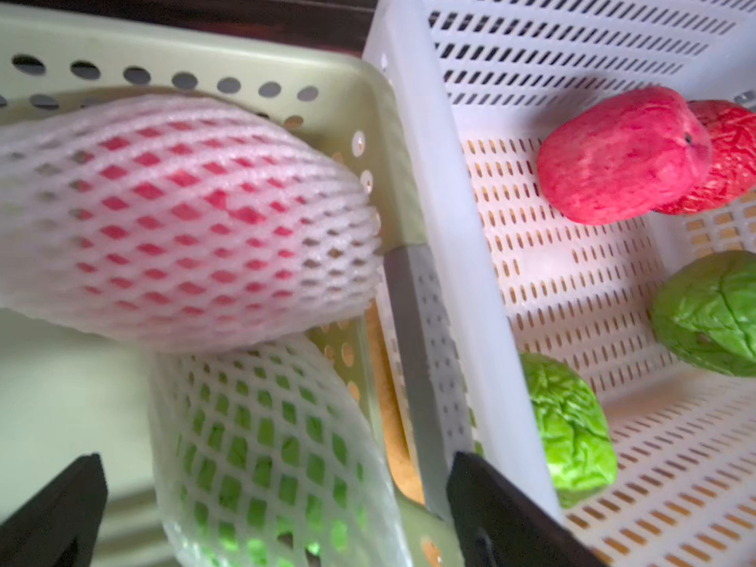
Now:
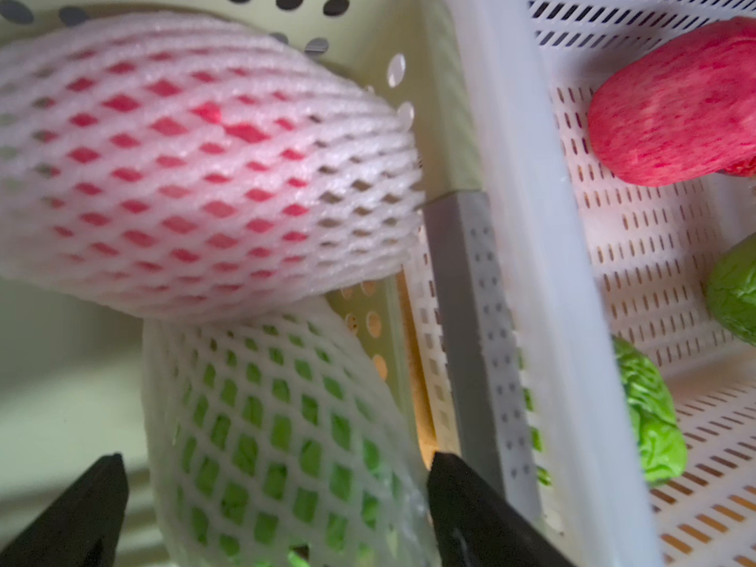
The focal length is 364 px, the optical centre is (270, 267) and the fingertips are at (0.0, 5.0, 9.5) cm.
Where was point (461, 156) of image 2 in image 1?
[409, 216]
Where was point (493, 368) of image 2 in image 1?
[439, 391]
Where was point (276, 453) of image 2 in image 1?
[263, 448]
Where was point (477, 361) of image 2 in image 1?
[427, 386]
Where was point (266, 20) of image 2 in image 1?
[252, 103]
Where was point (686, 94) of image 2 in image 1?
[612, 150]
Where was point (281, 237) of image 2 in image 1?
[271, 275]
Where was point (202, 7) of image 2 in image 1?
[201, 94]
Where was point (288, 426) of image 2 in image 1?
[271, 427]
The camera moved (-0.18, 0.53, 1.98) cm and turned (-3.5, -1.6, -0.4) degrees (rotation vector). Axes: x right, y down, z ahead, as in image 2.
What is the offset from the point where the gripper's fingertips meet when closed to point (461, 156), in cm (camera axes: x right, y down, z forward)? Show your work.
In image 1: (409, 216)
Lens distortion: small
With the camera's turn undone = (409, 216) rotated by (3.5, 1.6, 0.4) degrees = (423, 193)
Shift in x = 423 − 461 = -38 px
Pixels from centre = 423 − 270 = 153 px
Depth = (focal length × move right − pixels from centre × move ahead) / shift = (364 × (-0.18) − 153 × 1.98) / (-38) = (-65.52 − 302.94) / (-38) = -368.46 / (-38) = 9.7 cm
Right of the camera ≈ 5.1 cm
Down from the camera ≈ -2.8 cm
From the fingertips = (right, down, depth) − fingertips = (5.1, -2.8, 9.7) − (0.0, 5.0, 9.5) = (5.1, -7.8, 0.2) cm
Between the fingers? no
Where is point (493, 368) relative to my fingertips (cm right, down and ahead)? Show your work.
In image 1: (439, 391)
Lens distortion: small
With the camera's turn undone = (439, 391) rotated by (3.5, 1.6, 0.4) degrees = (447, 369)
Shift in x = 447 − 493 = -46 px
Pixels from centre = 447 − 270 = 177 px
Depth = (focal length × move right − pixels from centre × move ahead) / shift = (364 × (-0.18) − 177 × 1.98) / (-46) = (-65.52 − 350.46) / (-46) = -415.98 / (-46) = 9.0 cm
Right of the camera ≈ 5.5 cm
Down from the camera ≈ 2.3 cm
From the fingertips = (right, down, depth) − fingertips = (5.5, 2.3, 9.0) − (0.0, 5.0, 9.5) = (5.5, -2.7, -0.5) cm
Between the fingers? no
